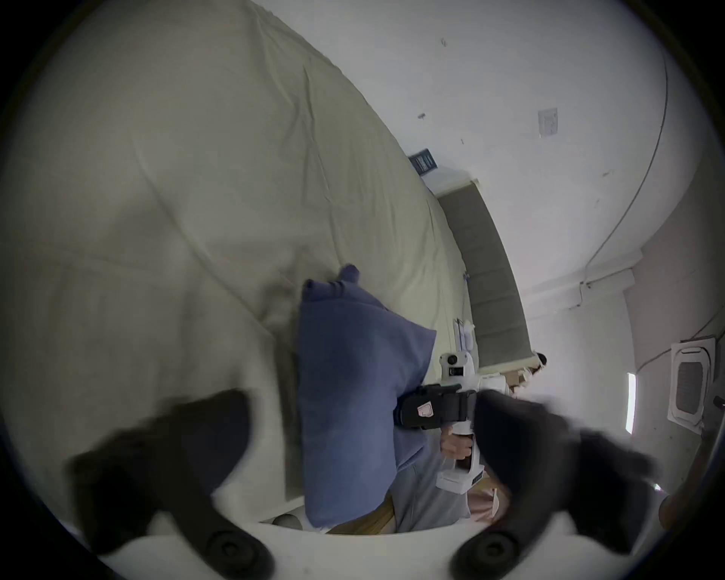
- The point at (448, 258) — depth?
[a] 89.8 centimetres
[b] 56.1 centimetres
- a
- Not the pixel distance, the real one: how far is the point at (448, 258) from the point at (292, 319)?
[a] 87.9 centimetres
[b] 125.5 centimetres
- a
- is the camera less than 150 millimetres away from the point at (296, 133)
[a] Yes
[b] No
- b
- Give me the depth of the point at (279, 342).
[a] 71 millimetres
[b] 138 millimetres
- b
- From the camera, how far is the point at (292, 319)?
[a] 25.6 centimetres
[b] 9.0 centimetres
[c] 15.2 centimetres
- c
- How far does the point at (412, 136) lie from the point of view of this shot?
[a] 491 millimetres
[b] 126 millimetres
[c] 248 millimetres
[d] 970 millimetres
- d
